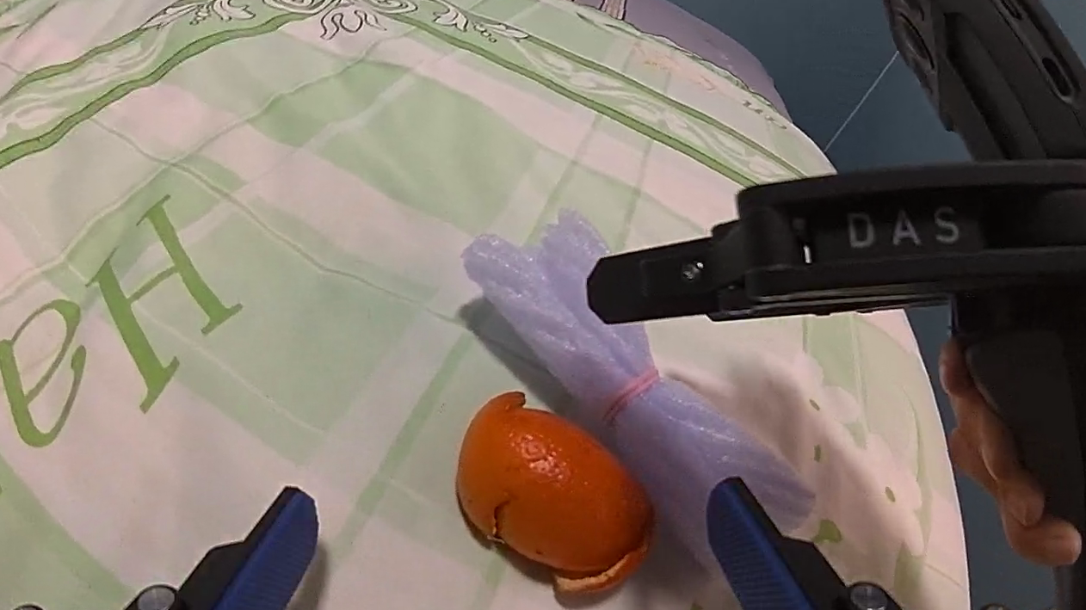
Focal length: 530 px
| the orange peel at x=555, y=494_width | 41 millimetres. |
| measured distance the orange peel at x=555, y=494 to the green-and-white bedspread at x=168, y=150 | 237 millimetres. |
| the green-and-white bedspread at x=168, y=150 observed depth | 207 millimetres. |
